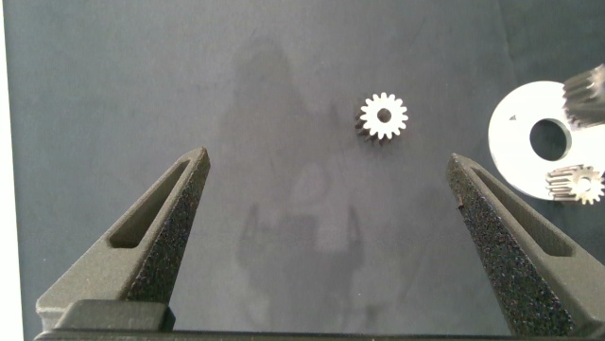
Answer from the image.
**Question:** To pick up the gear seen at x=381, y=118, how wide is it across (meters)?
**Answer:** I'd estimate 0.046 m.

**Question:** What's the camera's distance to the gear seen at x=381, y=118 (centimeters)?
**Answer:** Close to 34.4 cm.

